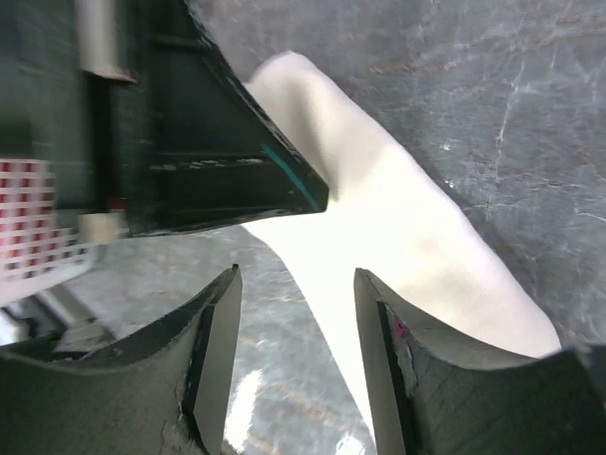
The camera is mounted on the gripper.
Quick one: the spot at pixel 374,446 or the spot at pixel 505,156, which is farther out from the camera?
That would be the spot at pixel 374,446.
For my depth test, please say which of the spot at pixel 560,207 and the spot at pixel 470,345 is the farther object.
The spot at pixel 560,207.
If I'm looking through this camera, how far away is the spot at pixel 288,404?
23.1 centimetres, roughly.
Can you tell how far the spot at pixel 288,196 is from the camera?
Around 16.3 centimetres.
